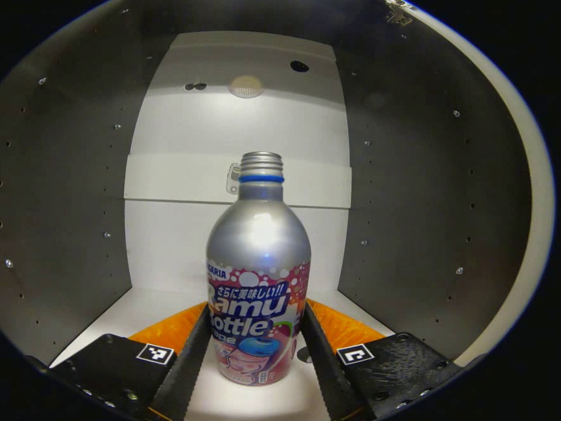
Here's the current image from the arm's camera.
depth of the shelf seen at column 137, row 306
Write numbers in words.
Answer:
Nineteen centimetres
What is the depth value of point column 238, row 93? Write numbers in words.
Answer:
Twenty-seven centimetres
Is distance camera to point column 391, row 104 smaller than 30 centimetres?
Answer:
Yep
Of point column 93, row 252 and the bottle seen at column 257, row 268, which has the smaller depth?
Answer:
The bottle seen at column 257, row 268
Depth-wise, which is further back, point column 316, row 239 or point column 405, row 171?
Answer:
Point column 316, row 239
